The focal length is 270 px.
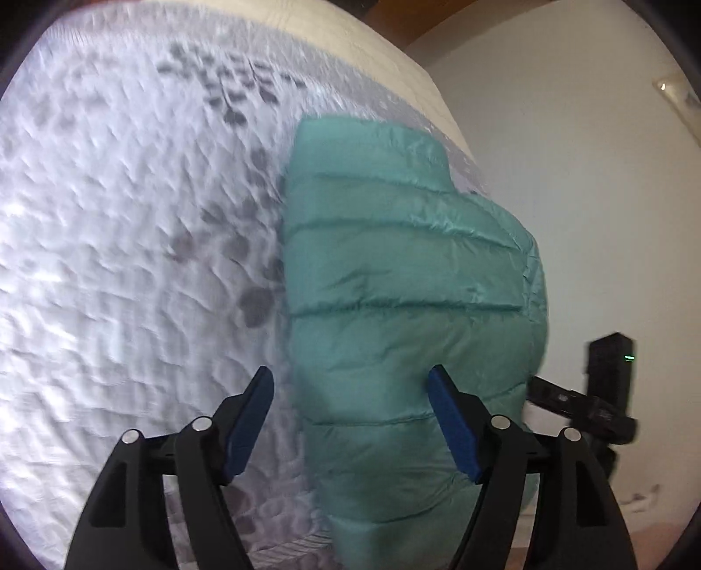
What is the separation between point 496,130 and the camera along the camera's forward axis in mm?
1055

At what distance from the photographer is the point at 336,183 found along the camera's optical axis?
5.98 inches

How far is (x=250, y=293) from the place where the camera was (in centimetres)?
15.1

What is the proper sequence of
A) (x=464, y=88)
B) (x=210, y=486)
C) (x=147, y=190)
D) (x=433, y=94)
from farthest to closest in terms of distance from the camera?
(x=464, y=88), (x=433, y=94), (x=147, y=190), (x=210, y=486)

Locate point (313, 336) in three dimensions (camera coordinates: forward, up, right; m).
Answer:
(0.132, -0.018, -0.018)

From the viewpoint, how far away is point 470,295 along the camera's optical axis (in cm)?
14.9

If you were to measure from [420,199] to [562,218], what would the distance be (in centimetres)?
111.1

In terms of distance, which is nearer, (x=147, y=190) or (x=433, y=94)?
(x=147, y=190)

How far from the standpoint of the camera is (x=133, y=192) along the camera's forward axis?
0.11 m

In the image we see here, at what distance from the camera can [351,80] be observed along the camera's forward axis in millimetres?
309

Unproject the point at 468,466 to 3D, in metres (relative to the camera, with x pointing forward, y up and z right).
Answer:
(0.066, -0.052, 0.037)

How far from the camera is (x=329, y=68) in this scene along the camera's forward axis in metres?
0.28

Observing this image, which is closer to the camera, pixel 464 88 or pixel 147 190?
pixel 147 190

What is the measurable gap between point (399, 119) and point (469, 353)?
0.40m

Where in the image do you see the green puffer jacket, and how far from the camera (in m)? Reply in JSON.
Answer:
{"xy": [407, 280], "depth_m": 0.139}

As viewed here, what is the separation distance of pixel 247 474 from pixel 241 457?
72 mm

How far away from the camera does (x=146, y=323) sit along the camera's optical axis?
0.352 feet

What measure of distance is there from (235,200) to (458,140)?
2.223 feet

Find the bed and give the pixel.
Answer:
[109, 262]
